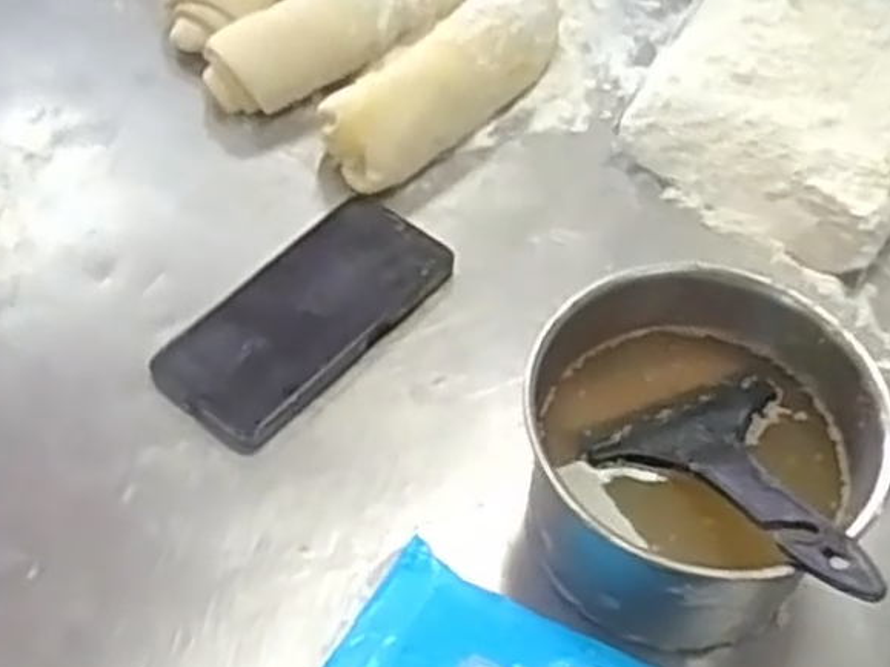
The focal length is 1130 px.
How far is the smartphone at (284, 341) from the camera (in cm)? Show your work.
Opposite edges: (193, 419), (415, 224)
Real size parallel to the image plane ≈ 16.0 cm
Size in pixels = √((415 − 193)² + (419 − 224)²) = 295 px
Depth = focal length × real size ÷ size in pixels = 1130 × 16.0 ÷ 295 = 61.3 cm
